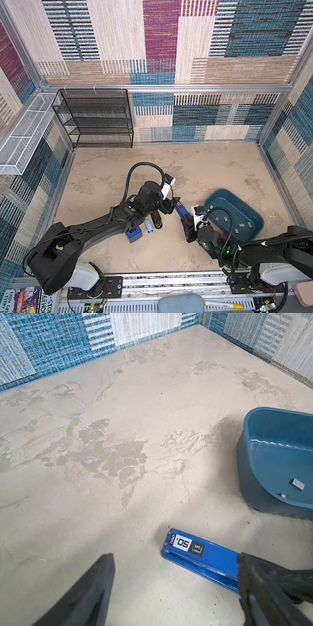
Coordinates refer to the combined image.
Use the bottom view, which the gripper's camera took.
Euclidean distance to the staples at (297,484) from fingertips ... 28.7 cm
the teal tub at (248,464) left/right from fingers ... right 10.3 cm
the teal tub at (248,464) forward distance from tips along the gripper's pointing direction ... 14.9 cm
